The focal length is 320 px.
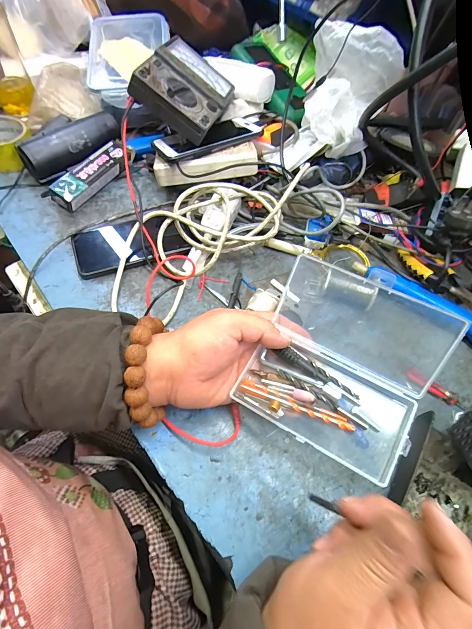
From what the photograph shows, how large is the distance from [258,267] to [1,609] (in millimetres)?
387

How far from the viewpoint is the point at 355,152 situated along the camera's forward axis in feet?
1.620

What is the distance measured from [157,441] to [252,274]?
23.7cm

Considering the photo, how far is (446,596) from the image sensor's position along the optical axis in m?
0.162

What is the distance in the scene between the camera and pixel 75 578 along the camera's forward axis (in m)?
0.215

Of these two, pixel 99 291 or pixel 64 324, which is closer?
pixel 64 324

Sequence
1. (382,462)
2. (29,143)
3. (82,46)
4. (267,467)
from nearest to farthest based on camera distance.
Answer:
(382,462) → (267,467) → (29,143) → (82,46)

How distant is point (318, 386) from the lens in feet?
0.996

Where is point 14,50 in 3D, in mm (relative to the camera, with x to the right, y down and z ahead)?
(-387, -461, 565)

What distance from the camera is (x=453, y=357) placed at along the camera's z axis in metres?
0.396

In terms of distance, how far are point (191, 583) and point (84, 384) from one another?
0.288 meters

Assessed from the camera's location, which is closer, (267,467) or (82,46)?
(267,467)

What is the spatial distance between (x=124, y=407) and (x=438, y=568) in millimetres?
232

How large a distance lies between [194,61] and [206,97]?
3.44 inches

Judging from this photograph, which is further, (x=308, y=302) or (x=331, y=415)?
(x=308, y=302)

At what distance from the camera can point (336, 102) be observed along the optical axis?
0.437 meters

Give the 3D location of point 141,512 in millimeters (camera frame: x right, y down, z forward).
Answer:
(-110, 229, 376)

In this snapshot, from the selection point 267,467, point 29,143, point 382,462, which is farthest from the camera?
point 29,143

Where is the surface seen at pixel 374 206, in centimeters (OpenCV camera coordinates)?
(21.0, -16.5, 49.3)

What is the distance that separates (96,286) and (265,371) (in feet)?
0.796

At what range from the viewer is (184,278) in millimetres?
408

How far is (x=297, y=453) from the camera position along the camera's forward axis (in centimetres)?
32.3

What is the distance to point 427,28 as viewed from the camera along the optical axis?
0.397m
